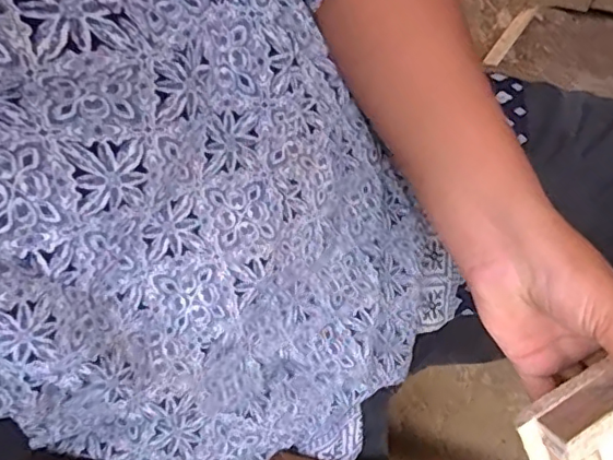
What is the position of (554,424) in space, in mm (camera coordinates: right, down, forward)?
(127, 100, 297)

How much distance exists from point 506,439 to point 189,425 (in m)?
0.401

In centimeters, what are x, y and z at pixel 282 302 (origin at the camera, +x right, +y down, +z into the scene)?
(-1.2, 4.3, 37.5)

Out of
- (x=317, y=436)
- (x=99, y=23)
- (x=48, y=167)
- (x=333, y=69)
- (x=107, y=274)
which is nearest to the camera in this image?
(x=99, y=23)

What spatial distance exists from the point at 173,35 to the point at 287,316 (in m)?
0.181

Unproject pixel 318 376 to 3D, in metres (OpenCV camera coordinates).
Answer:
(0.009, 0.093, 0.398)

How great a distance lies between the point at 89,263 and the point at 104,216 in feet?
0.064

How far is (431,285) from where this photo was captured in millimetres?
454

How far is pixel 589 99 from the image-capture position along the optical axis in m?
0.484

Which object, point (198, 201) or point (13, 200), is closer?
point (13, 200)

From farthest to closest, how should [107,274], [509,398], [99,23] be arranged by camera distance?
[509,398] > [107,274] > [99,23]

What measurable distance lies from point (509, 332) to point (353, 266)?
0.109 metres

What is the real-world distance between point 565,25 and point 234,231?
0.672 meters

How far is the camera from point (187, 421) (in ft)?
1.299

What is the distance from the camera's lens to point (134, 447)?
0.401 m

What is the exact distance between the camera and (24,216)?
0.249m

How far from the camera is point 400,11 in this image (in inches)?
13.48

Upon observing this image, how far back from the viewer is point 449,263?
452mm

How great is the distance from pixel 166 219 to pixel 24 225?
72mm

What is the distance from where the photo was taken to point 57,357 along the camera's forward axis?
0.265 metres

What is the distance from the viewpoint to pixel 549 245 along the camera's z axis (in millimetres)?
308

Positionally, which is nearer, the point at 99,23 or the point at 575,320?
the point at 99,23

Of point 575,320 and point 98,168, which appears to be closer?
point 98,168
